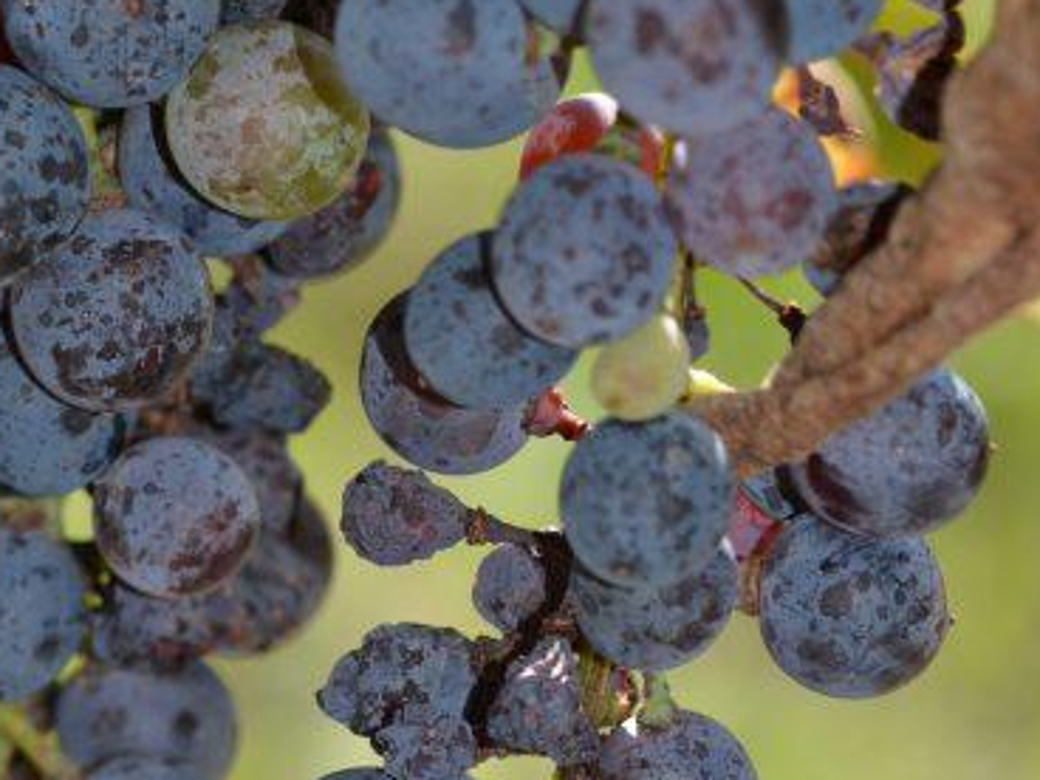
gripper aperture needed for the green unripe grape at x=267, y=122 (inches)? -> 0.5 in.
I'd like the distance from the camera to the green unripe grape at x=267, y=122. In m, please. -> 0.266 m.
